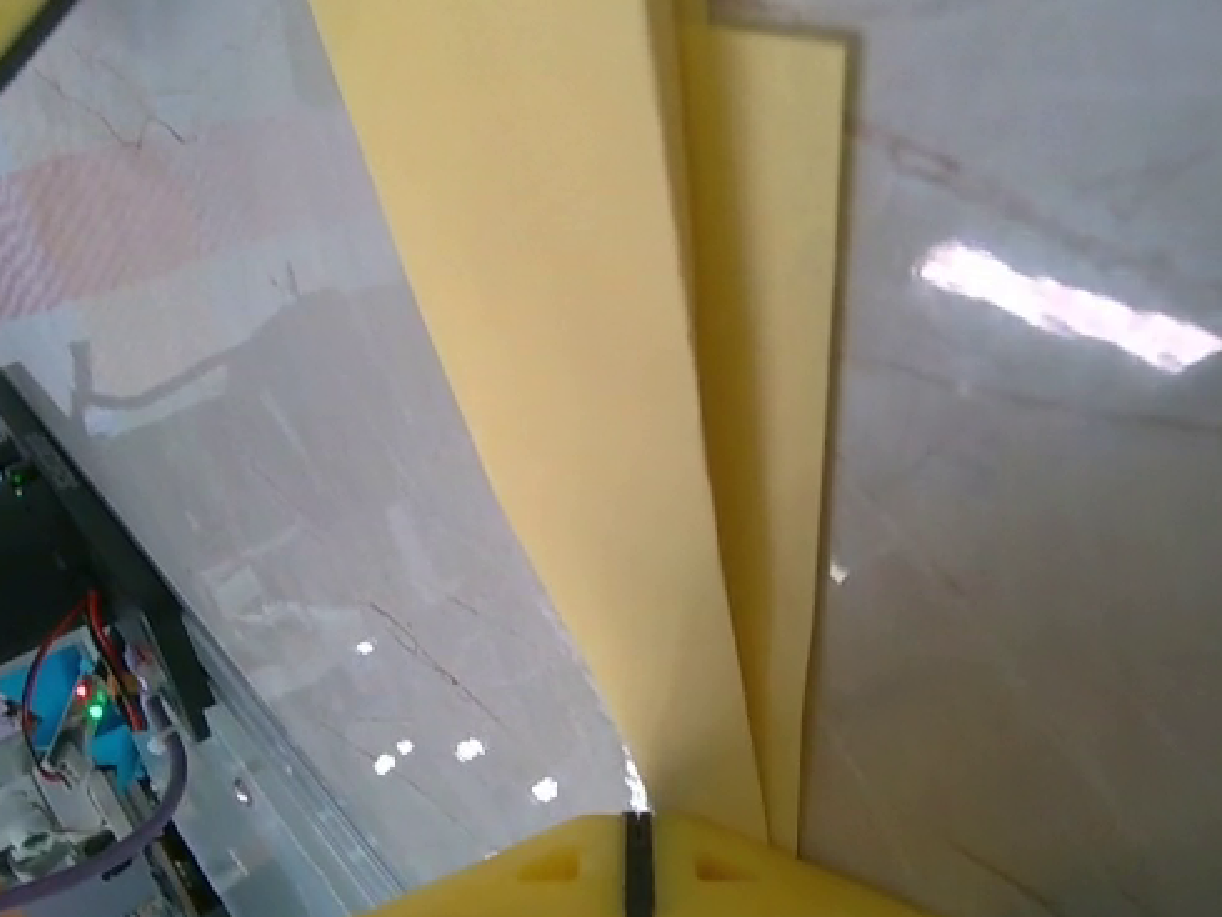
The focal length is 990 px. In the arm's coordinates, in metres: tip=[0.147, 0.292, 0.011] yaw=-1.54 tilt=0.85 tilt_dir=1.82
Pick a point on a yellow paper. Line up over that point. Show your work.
Yellow paper: at (483, 21)
Spot straight below the gripper: (680, 836)
Offset right in the picture ≈ -0.014 m
Offset up in the picture ≈ 0.071 m
Picture right, in the arm's axes = (cos(yaw), sin(yaw)) = (cos(-1.54), sin(-1.54)) = (0.031, -1.000)
Picture up, in the arm's axes = (-sin(yaw), cos(yaw)) = (1.000, 0.031)
Move = offset right * picture right + offset up * picture up = -0.014 * (0.031, -1.000) + 0.071 * (1.000, 0.031) = (0.071, 0.016) m
New position = tip + move = (0.147, 0.292) + (0.071, 0.016) = (0.218, 0.308) m
Length of the move = sqrt(0.071^2 + 0.016^2) = 0.073 m
Lined up to begin with (within 0.02 m)? 0.073 >= 0.02, so no
